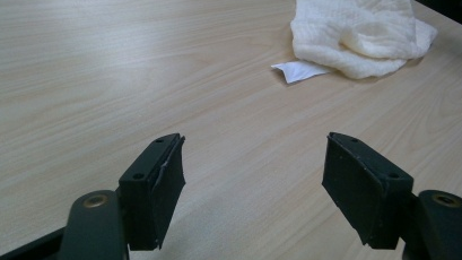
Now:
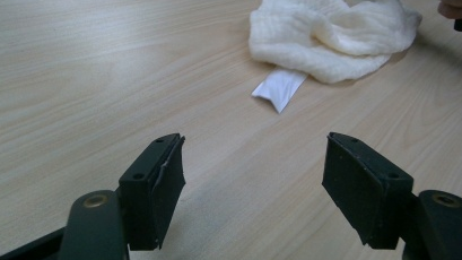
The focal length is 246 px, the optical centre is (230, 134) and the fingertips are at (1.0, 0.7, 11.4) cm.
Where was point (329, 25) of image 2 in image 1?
[355, 33]
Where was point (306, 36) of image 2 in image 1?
[336, 42]
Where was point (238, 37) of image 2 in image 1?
[260, 49]
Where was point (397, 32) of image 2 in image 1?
[412, 41]
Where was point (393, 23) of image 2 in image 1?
[410, 34]
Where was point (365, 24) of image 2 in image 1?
[386, 32]
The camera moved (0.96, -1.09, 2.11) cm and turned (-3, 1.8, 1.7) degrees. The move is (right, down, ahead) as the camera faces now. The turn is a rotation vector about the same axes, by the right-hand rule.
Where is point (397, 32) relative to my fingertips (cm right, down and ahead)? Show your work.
Match in image 1: (412, 41)
Lens distortion: small
Without the rotation = (412, 41) rotated by (3, -1.8, -1.7) degrees = (401, 23)
Parallax in y = 23 − 32 = -9 px, too small to triangulate
Depth by eye ≈ 26.3 cm
Right of the camera ≈ 18.0 cm
Down from the camera ≈ -11.1 cm
Offset = (right, down, depth) − fingertips = (18.0, -11.1, 26.3) − (1.0, 0.7, 11.4) = (17.0, -11.8, 14.9) cm
Between the fingers? no
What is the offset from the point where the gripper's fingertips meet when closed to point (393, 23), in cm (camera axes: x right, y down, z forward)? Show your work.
Match in image 1: (410, 34)
Lens distortion: small
Without the rotation = (410, 34) rotated by (3, -1.8, -1.7) degrees = (399, 16)
Parallax in y = 16 − 23 = -7 px, too small to triangulate
Depth by eye ≈ 25.8 cm
Right of the camera ≈ 17.3 cm
Down from the camera ≈ -11.8 cm
Offset = (right, down, depth) − fingertips = (17.3, -11.8, 25.8) − (1.0, 0.7, 11.4) = (16.3, -12.5, 14.4) cm
Between the fingers? no
